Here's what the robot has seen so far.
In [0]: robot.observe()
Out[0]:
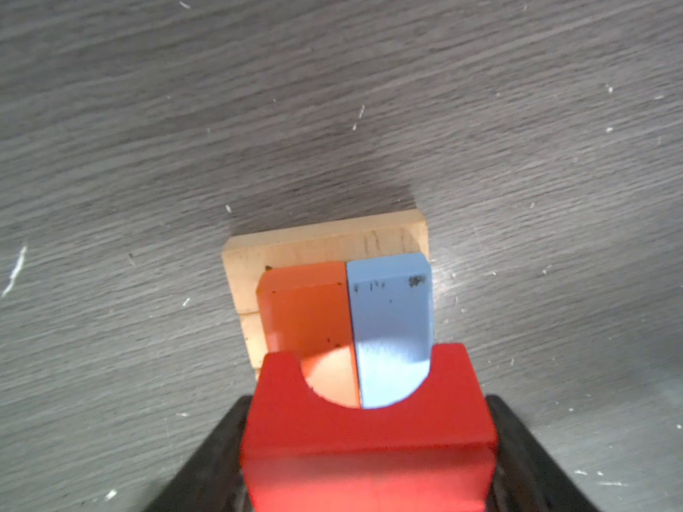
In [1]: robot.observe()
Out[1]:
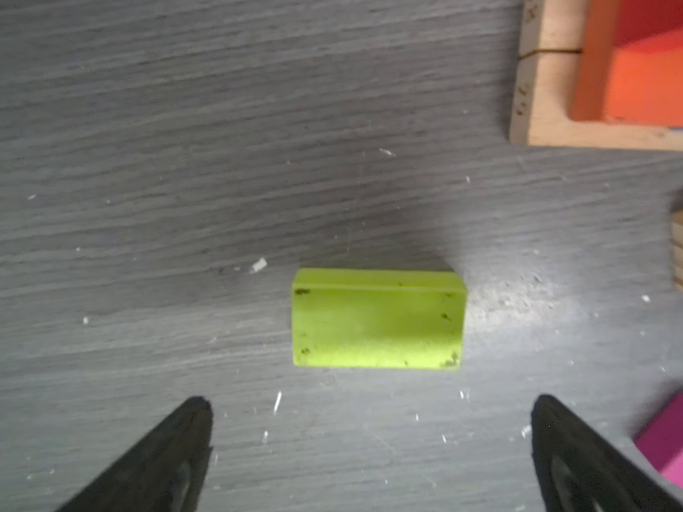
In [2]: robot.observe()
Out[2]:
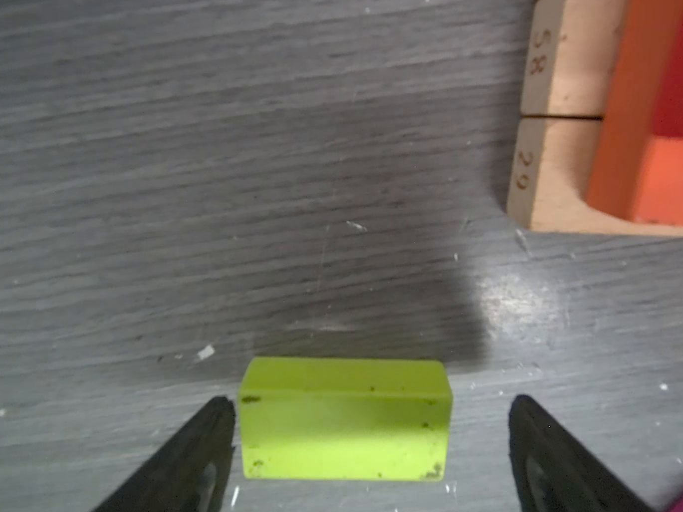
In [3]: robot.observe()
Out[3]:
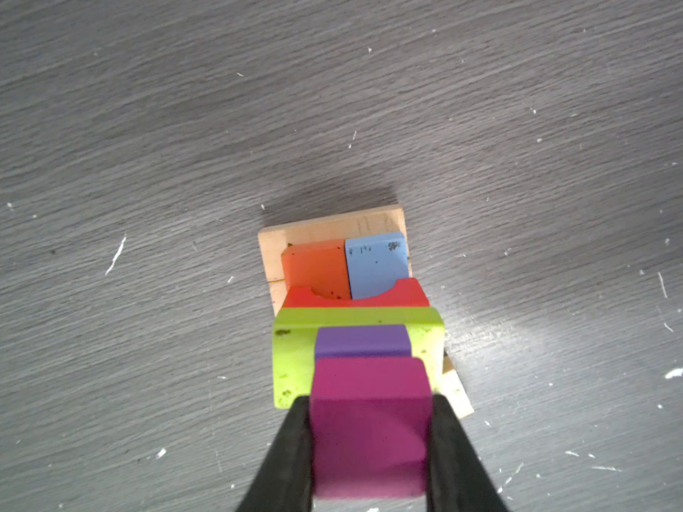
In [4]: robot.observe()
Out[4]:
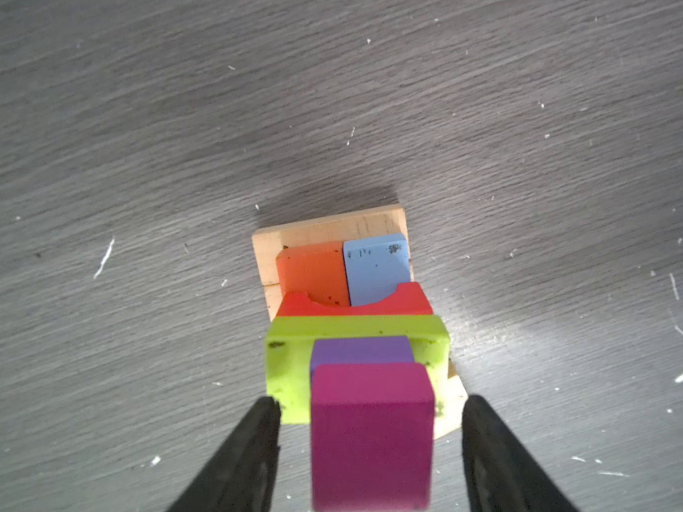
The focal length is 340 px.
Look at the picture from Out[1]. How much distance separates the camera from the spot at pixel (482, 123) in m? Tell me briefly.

0.109 m or so.

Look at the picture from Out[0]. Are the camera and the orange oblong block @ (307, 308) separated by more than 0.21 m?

No

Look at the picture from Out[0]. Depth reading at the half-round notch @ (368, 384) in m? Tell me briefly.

Looks like 0.129 m.

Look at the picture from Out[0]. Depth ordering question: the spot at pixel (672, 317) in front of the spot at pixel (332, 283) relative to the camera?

No

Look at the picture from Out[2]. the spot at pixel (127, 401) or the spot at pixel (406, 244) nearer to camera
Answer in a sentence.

The nearer one is the spot at pixel (406, 244).

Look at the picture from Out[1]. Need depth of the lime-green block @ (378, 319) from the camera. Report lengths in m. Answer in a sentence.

The depth is 0.118 m.

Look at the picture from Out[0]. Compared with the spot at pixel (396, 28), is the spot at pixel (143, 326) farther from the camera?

Yes

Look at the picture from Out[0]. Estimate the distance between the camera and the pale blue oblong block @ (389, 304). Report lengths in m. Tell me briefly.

0.115 m, roughly.

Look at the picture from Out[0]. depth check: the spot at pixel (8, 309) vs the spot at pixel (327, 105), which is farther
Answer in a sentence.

That's the spot at pixel (8, 309).

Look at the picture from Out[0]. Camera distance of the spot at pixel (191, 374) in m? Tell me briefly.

Around 0.160 m.

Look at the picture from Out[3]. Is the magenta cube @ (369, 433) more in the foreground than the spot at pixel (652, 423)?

Yes

